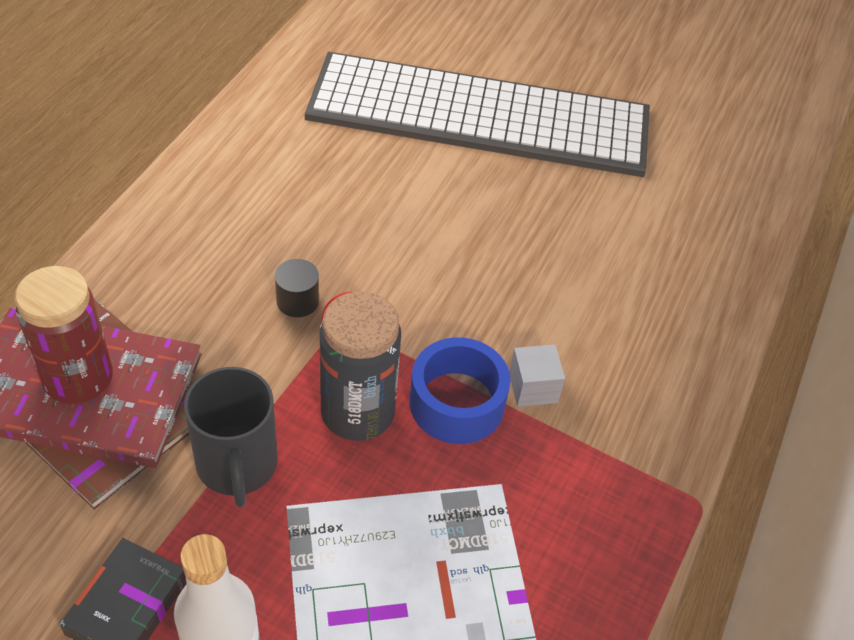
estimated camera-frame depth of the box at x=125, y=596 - 0.923 m
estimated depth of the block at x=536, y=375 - 1.079 m
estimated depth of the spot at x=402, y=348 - 1.143 m
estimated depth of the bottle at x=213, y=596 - 0.752 m
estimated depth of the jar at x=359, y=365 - 0.961 m
